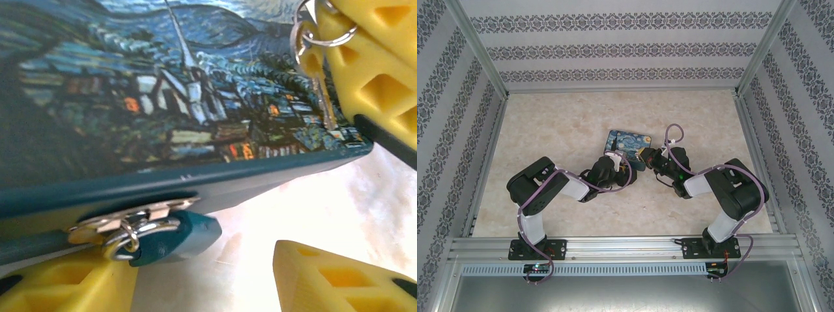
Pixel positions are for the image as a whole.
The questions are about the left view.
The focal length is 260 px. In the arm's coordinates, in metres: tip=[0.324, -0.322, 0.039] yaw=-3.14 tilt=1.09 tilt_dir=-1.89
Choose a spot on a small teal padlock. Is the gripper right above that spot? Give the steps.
Small teal padlock: pixel (178, 236)
Where the gripper would land: (177, 260)
Gap right in the picture: about -0.022 m
Gap up in the picture: about -0.002 m
Picture right, in the arm's axes = (cos(yaw), sin(yaw)) = (cos(-3.14), sin(-3.14)) = (-1.000, -0.002)
Picture up, in the arm's axes = (-sin(yaw), cos(yaw)) = (0.002, -1.000)
Move = gap right * picture right + gap up * picture up = -0.022 * (-1.000, -0.002) + (-0.002) * (0.002, -1.000) = (0.022, 0.002) m
Target = tip + move = (0.324, -0.322) + (0.022, 0.002) = (0.346, -0.320) m
Distance to move = sqrt(0.022^2 + 0.002^2) = 0.022 m
Lined up (within 0.02 m)? 0.022 >= 0.02, so no
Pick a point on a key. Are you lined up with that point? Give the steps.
Key: pixel (322, 90)
Where the gripper would land: (177, 260)
Gap right in the picture: about 0.006 m
Gap up in the picture: about 0.037 m
Picture right, in the arm's axes = (cos(yaw), sin(yaw)) = (cos(-3.14), sin(-3.14)) = (-1.000, -0.002)
Picture up, in the arm's axes = (-sin(yaw), cos(yaw)) = (0.002, -1.000)
Move = gap right * picture right + gap up * picture up = 0.006 * (-1.000, -0.002) + 0.037 * (0.002, -1.000) = (-0.006, -0.037) m
Target = tip + move = (0.324, -0.322) + (-0.006, -0.037) = (0.318, -0.359) m
Distance to move = sqrt((-0.006)^2 + (-0.037)^2) = 0.037 m
Lined up (within 0.02 m)? 0.037 >= 0.02, so no
